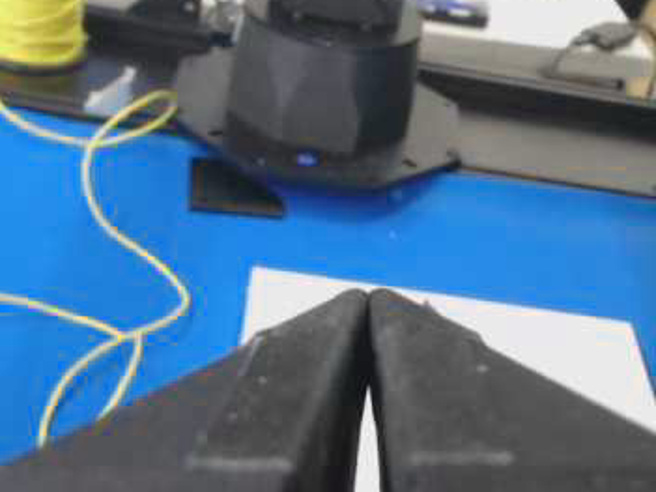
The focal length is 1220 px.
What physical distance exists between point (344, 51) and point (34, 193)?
182mm

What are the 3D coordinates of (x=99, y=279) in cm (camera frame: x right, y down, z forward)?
(-11.0, 1.6, 59.1)

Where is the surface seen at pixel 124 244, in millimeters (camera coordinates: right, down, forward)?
(-103, -1, 623)

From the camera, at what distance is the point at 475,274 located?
660 mm

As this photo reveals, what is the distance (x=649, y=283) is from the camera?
67.6 cm

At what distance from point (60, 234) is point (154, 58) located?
0.240 metres

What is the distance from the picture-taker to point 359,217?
0.696 meters

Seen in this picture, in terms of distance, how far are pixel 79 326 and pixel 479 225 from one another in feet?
0.846

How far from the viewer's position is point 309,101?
26.39 inches

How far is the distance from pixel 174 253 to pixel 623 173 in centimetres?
32.6

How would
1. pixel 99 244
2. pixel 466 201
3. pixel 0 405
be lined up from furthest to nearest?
pixel 466 201
pixel 99 244
pixel 0 405

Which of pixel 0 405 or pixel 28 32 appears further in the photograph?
pixel 28 32

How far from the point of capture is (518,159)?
0.796m

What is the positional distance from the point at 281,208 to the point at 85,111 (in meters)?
0.152

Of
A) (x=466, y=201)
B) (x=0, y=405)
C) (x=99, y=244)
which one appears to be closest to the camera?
(x=0, y=405)

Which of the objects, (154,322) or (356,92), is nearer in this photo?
(154,322)

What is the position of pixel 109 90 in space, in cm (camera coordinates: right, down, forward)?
(-13.7, -9.7, 77.2)

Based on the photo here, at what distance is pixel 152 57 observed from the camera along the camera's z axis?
83.3 centimetres

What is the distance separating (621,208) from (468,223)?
0.359 feet

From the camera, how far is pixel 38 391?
1.687 ft

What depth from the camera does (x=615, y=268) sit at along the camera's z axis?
68.6cm

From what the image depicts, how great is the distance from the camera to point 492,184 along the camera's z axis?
0.759 meters
